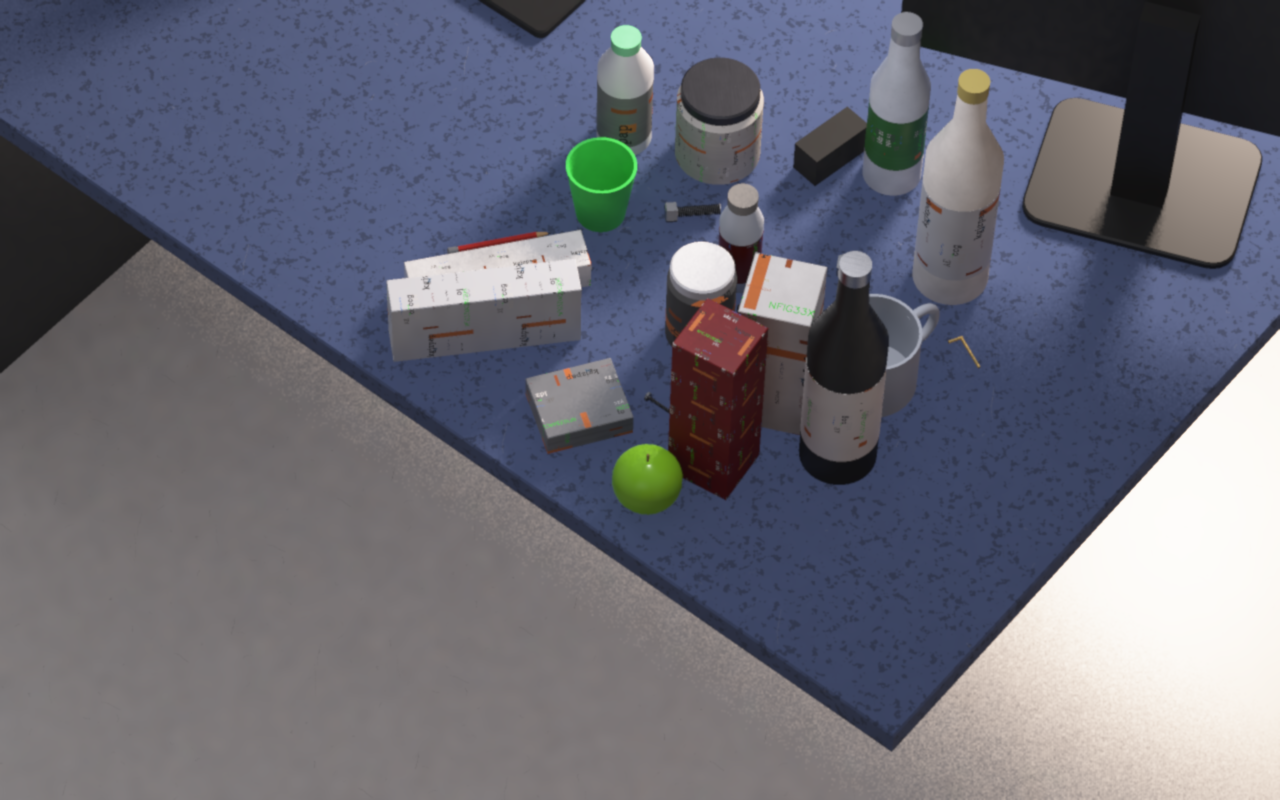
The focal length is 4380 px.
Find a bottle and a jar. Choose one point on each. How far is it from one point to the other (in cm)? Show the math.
Bottle: at (898, 112), depth ≈ 432.7 cm
Jar: at (719, 121), depth ≈ 435.4 cm
Difference in the image plane ≈ 17.6 cm
Depth difference = 435.4 - 432.7 = 2.7 cm
Distance = sqrt(difference in the image plane^2 + depth difference^2) = sqrt(17.6^2 + 2.7^2) = 17.8 cm
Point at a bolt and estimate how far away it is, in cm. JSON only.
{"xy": [689, 211], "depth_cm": 440.2}
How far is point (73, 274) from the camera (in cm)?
520.7
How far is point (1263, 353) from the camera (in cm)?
524.6
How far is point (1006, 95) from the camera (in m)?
4.513
